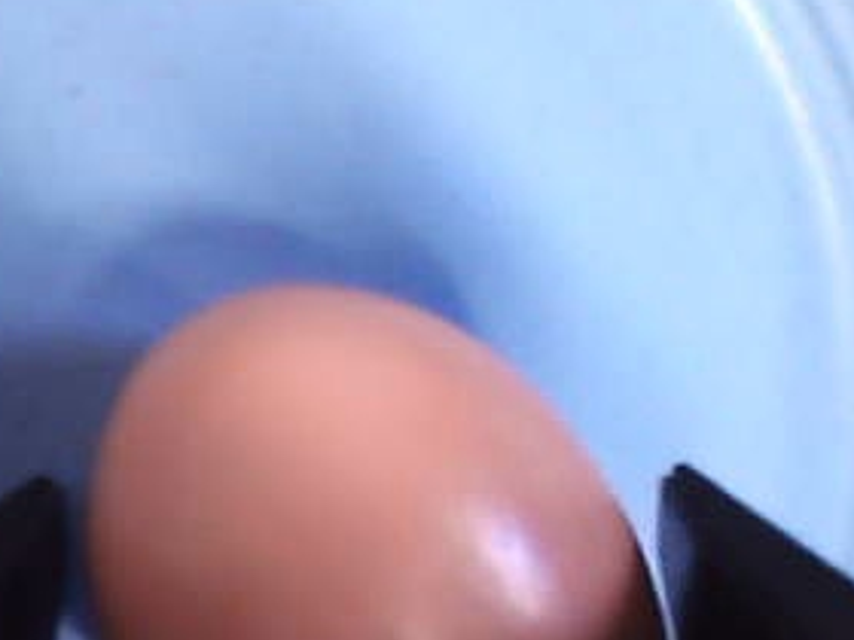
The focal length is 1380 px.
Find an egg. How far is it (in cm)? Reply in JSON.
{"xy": [382, 598], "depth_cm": 10.4}
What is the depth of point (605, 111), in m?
0.172
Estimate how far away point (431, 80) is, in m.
0.162
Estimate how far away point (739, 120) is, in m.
0.179
